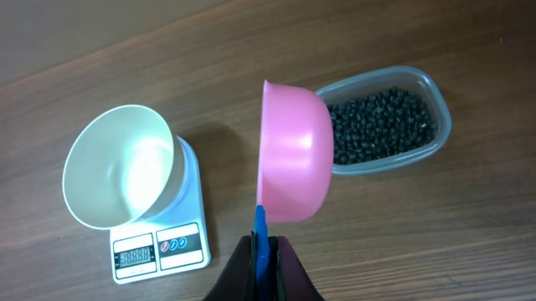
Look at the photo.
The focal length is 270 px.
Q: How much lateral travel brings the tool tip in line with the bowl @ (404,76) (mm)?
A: 171 mm to the right.
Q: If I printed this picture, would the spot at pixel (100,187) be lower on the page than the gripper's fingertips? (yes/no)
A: No.
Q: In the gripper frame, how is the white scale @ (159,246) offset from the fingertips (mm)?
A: 154 mm to the left, then 217 mm down, then 223 mm forward.
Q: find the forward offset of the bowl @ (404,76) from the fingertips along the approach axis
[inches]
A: 11 in.
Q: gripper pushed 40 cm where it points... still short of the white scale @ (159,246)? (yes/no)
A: No.
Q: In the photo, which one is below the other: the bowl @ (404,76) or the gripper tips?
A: The gripper tips.
